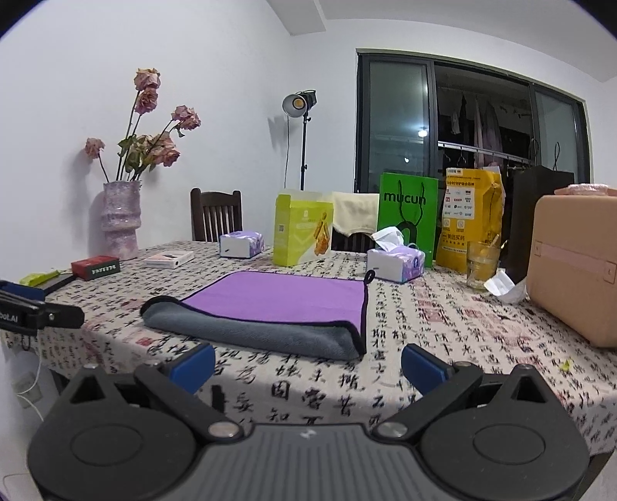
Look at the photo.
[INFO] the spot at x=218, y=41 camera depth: 1.076 m
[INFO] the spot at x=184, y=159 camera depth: 1.096 m
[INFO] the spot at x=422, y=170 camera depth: 2.143 m
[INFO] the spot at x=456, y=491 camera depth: 0.035 m
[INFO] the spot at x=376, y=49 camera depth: 1.839 m
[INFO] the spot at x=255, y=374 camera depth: 0.262 m
